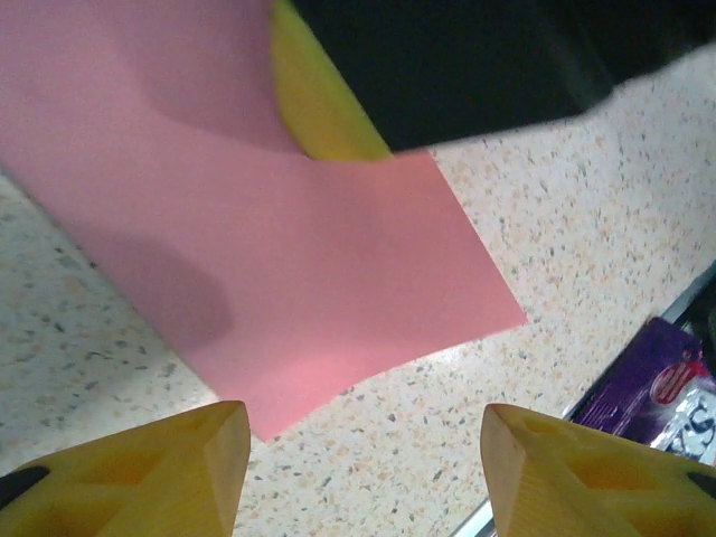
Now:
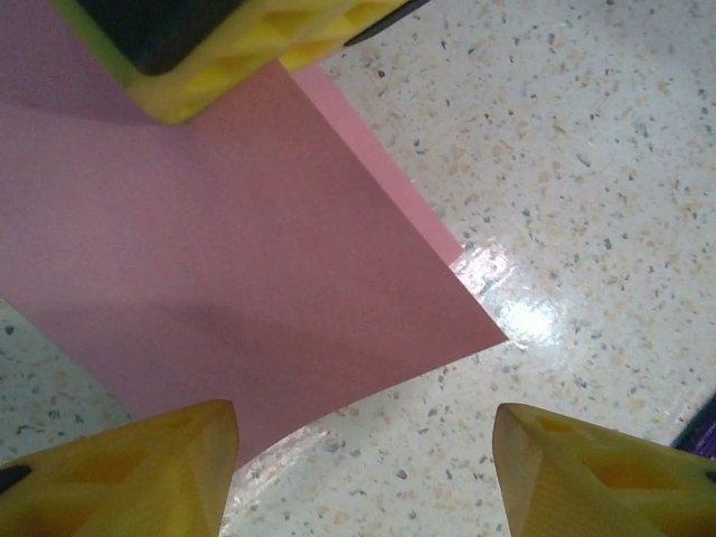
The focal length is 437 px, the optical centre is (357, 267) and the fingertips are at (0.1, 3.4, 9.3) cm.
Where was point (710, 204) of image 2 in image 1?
[618, 231]
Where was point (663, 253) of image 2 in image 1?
[586, 263]
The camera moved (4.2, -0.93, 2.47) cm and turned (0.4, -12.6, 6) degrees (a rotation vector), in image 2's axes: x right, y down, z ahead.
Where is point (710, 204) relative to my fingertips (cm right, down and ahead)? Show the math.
Same point in image 1: (618, 231)
Lens distortion: small
Without the rotation = (618, 231) rotated by (-0.4, 12.6, -6) degrees = (764, 190)
Disparity in x = 764 − 710 = 54 px
Pixels from centre = 764 − 357 = 407 px
Depth = (focal length × move right − pixels from centre × move ahead) ÷ disparity = (437 × 4.2 − 407 × 2.47) ÷ 54 = (1835.4 − 1005.29) ÷ 54 = 830.11 ÷ 54 = 15.4 cm
Right of the camera ≈ 12.6 cm
Down from the camera ≈ -2.3 cm
From the fingertips = (right, down, depth) − fingertips = (12.6, -2.3, 15.4) − (0.1, 3.4, 9.3) = (12.5, -5.7, 6.1) cm
If I closed now, would that point be between the fingertips? no
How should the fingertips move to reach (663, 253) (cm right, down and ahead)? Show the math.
Same point in image 1: (586, 263)
Lens distortion: small
Without the rotation = (586, 263) rotated by (-0.4, 12.6, -6) degrees = (725, 232)
Disparity in x = 725 − 663 = 62 px
Pixels from centre = 725 − 357 = 368 px
Depth = (focal length × move right − pixels from centre × move ahead) ÷ disparity = (437 × 4.2 − 368 × 2.47) ÷ 62 = (1835.4 − 908.96) ÷ 62 = 926.44 ÷ 62 = 14.9 cm
Right of the camera ≈ 10.6 cm
Down from the camera ≈ -0.5 cm
From the fingertips = (right, down, depth) − fingertips = (10.6, -0.5, 14.9) − (0.1, 3.4, 9.3) = (10.5, -3.9, 5.6) cm
If I closed now, would that point be between the fingertips? no
